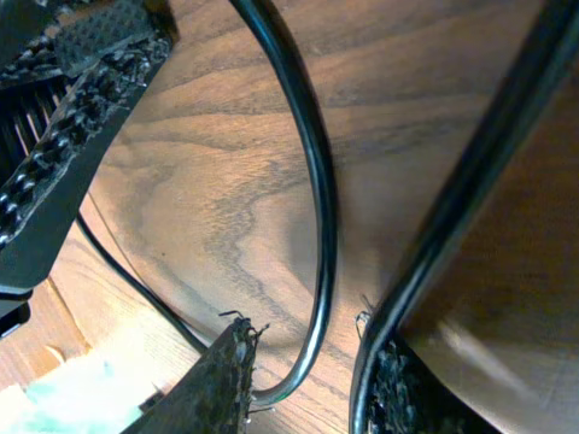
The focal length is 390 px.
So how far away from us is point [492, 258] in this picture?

Somewhere near 6.6cm.

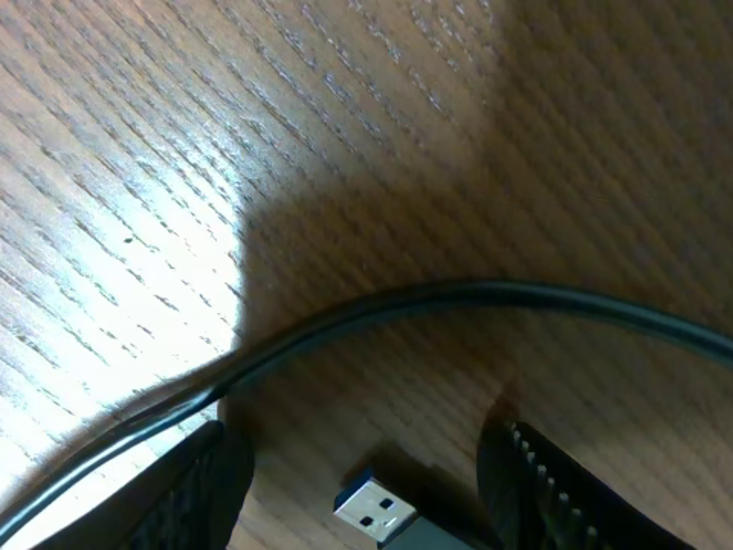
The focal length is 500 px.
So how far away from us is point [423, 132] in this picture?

Somewhere near 7.8cm.

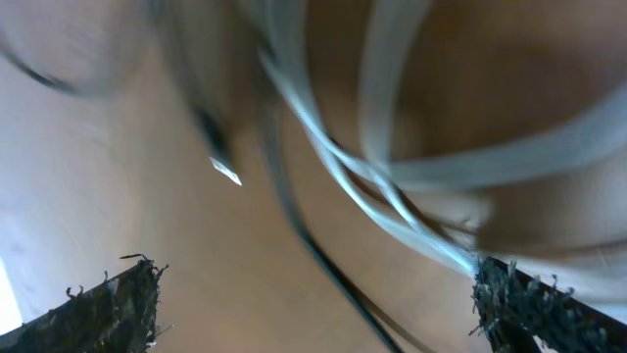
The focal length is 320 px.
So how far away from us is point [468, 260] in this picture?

Somewhere near 10.6cm.

